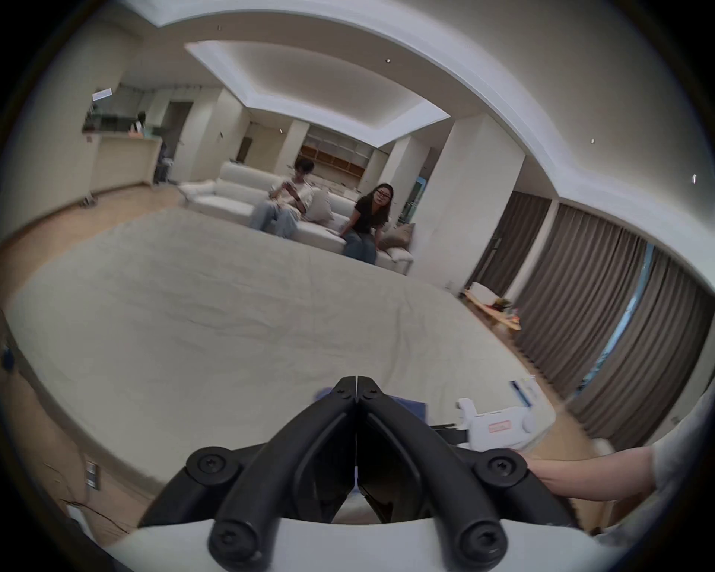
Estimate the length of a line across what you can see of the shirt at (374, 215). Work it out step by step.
Actual span: about 29.0 cm
Opposite edges: (359, 213), (387, 217)
Apparent span = sqrt((387 - 359)^2 + (217 - 213)^2) = 28 px
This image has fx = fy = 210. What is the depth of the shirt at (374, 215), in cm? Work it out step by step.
Distance from the camera = focal length * actual span / apparent span = 210 * 29.0 / 28 = 217.5 cm
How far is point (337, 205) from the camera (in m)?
2.448
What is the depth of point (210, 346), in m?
0.330
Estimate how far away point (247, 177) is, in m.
2.099
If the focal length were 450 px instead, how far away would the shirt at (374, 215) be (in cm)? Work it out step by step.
Distance from the camera = focal length * actual span / apparent span = 450 * 29.0 / 28 = 466.1 cm
